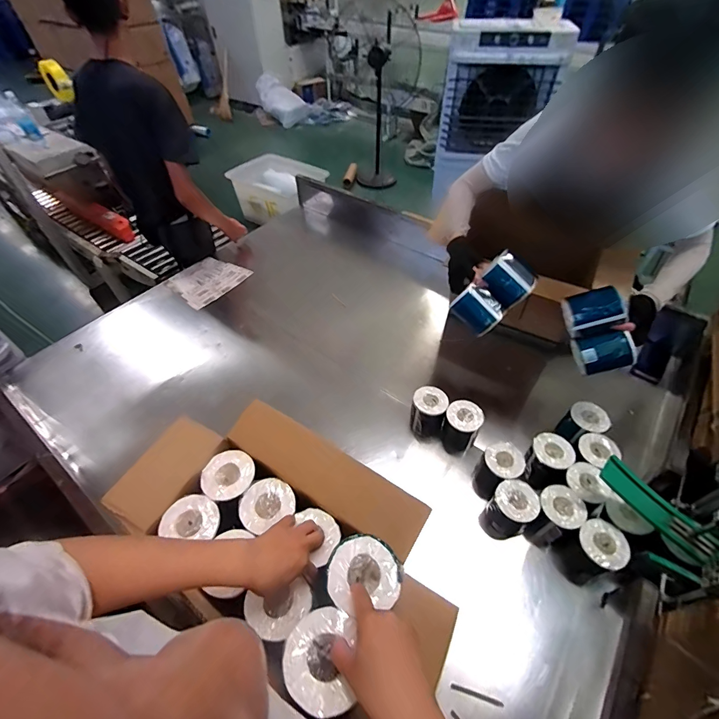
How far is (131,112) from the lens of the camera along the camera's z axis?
1203mm

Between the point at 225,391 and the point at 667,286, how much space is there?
1.26 metres

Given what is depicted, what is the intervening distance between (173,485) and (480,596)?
29.05 inches

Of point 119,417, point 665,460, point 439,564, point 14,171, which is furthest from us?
point 14,171

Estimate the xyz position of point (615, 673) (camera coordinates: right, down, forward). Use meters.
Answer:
(0.447, 0.548, 0.642)

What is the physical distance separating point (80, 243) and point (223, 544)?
7.768ft

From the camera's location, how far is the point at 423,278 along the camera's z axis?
1.59m

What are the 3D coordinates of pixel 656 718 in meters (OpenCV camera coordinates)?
(0.456, 0.552, 0.565)

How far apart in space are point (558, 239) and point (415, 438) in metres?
0.68

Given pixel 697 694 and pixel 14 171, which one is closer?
pixel 697 694

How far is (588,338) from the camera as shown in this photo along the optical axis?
0.82 metres

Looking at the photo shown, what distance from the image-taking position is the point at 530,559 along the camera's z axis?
86.2 cm

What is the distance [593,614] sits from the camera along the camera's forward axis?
78.2 centimetres

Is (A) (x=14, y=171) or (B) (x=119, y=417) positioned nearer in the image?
(B) (x=119, y=417)

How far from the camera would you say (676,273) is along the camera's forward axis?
83.9 cm

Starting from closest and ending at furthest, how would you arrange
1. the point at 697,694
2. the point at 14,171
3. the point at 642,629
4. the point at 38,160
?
the point at 697,694 → the point at 642,629 → the point at 38,160 → the point at 14,171

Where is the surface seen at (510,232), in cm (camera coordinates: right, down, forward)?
(44.0, -36.8, 106.8)

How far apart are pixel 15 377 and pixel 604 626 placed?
183.7cm

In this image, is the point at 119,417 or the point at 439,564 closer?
the point at 439,564

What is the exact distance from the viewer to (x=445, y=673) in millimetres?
748

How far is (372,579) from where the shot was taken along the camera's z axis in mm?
466

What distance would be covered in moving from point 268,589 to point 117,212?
251.5 cm

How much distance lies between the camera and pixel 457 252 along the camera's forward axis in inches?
43.87
